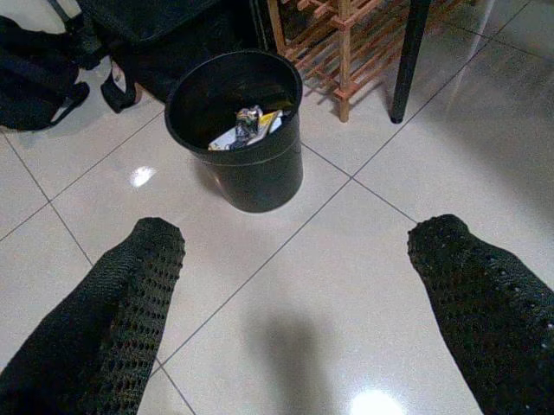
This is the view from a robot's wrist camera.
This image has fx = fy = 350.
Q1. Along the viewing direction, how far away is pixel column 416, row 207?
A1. approx. 74.8 centimetres

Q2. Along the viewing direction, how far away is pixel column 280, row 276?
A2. approx. 72.8 centimetres

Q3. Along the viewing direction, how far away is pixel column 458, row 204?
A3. approx. 73.4 centimetres

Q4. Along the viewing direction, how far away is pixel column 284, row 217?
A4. approx. 78.9 centimetres

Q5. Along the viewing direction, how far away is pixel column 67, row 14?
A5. approx. 115.9 centimetres

